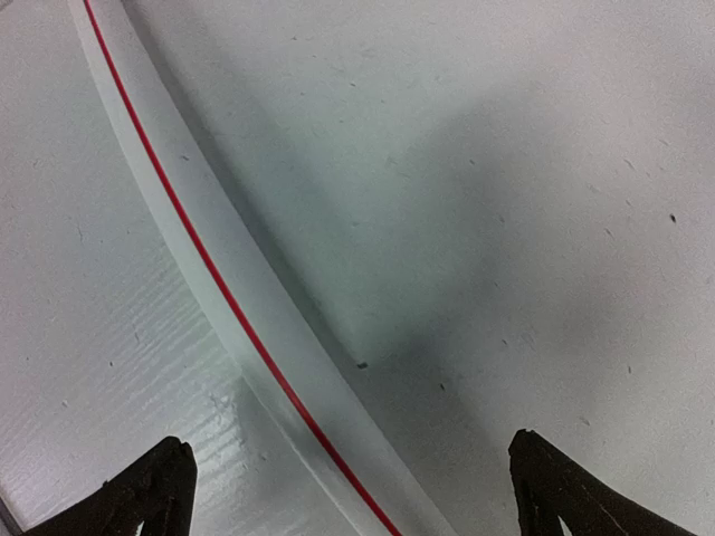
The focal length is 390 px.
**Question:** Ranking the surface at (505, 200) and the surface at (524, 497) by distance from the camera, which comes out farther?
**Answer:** the surface at (505, 200)

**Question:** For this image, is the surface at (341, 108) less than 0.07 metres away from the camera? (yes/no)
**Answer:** no

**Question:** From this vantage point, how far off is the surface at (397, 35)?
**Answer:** 0.139 metres

